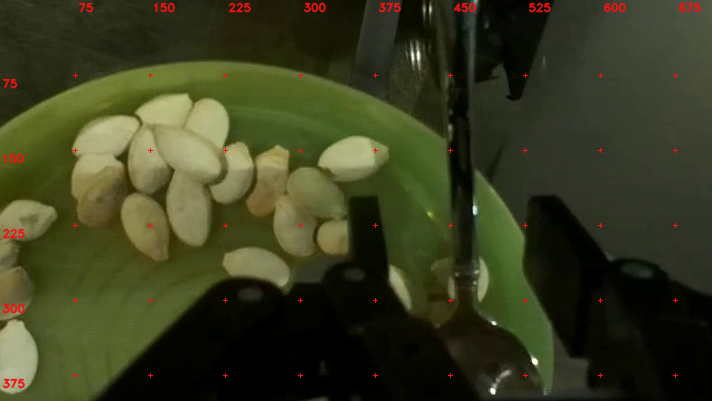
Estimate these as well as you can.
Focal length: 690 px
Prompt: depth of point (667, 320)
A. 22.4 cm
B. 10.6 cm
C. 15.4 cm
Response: B

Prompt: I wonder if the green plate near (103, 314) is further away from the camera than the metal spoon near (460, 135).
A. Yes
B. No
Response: A

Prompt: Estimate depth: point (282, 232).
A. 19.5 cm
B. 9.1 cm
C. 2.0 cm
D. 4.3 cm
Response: A

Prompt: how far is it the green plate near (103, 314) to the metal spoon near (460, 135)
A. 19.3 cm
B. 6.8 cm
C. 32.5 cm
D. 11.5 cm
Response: D

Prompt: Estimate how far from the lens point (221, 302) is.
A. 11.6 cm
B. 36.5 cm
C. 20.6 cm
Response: A

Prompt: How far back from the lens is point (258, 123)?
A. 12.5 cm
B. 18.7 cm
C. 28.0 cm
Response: B

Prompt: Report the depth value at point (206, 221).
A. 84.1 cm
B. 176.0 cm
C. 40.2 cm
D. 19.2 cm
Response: D

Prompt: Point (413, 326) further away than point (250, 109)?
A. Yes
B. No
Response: B

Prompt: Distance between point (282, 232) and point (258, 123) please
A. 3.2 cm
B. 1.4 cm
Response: A

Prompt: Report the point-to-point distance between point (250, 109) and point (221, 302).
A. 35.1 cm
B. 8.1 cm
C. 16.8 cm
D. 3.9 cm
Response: B

